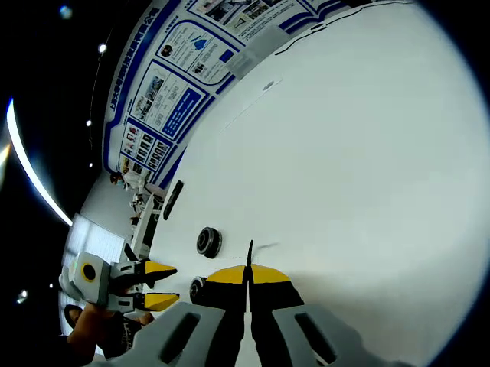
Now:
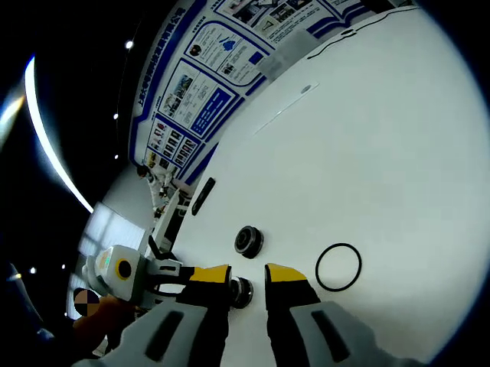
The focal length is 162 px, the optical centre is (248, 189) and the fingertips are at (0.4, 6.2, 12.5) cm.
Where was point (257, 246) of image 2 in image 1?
[216, 246]
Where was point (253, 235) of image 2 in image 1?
[211, 235]
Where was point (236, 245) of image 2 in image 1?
[198, 246]
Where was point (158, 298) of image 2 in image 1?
[120, 299]
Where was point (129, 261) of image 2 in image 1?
[92, 264]
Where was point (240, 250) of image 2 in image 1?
[200, 251]
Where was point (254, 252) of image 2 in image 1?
[214, 252]
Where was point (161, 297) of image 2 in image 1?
[124, 298]
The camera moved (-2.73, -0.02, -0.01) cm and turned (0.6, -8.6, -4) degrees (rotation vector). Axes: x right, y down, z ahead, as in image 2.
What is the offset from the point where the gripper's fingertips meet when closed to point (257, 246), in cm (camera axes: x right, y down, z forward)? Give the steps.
Same point in image 1: (216, 246)
Lens distortion: too large to triangulate
Estimated depth ≈ 20.1 cm
Right of the camera ≈ 1.2 cm
Down from the camera ≈ 7.4 cm
Offset = (right, down, depth) − fingertips = (1.2, 7.4, 20.1) − (0.4, 6.2, 12.5) = (0.8, 1.2, 7.6) cm
Between the fingers? no
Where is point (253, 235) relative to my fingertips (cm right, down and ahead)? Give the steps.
Same point in image 1: (211, 235)
Lens distortion: too large to triangulate
Estimated depth ≈ 20.4 cm
Right of the camera = (x − centre x) × depth / focal length = (253 − 248) × 20.4 / 162 = 0.6 cm
Down from the camera = (y − centre y) × depth / focal length = (235 − 189) × 20.4 / 162 = 5.8 cm
Offset = (right, down, depth) − fingertips = (0.6, 5.8, 20.4) − (0.4, 6.2, 12.5) = (0.2, -0.4, 7.9) cm
Between the fingers? no
